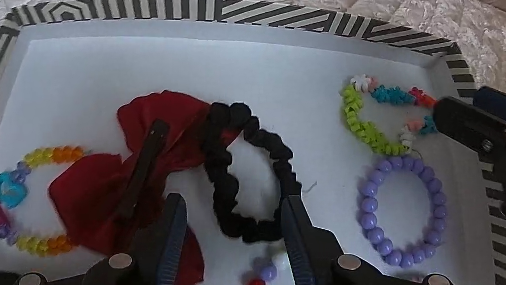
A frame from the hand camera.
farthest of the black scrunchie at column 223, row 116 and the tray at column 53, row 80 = tray
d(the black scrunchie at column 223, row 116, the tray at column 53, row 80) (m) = 0.119
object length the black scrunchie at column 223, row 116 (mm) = 72
